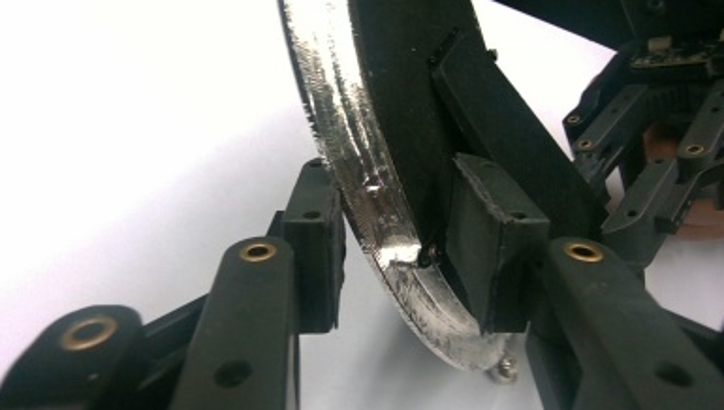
Depth of the point at (578,316) from the viewer?
A) 6.2 centimetres
B) 8.9 centimetres
C) 4.3 centimetres
A) 6.2 centimetres
Say how far the point at (365,140) is from the point at (647,354).
A) 6.2 centimetres
B) 3.7 centimetres
C) 2.2 centimetres
A) 6.2 centimetres
What's the distance from my viewpoint to the point at (638,19)?
A) 4.6 centimetres
B) 20.6 centimetres
C) 9.7 centimetres
B) 20.6 centimetres
Of the two, the point at (566,356) and the point at (433,189), which one is farther back?
A) the point at (433,189)
B) the point at (566,356)
A) the point at (433,189)
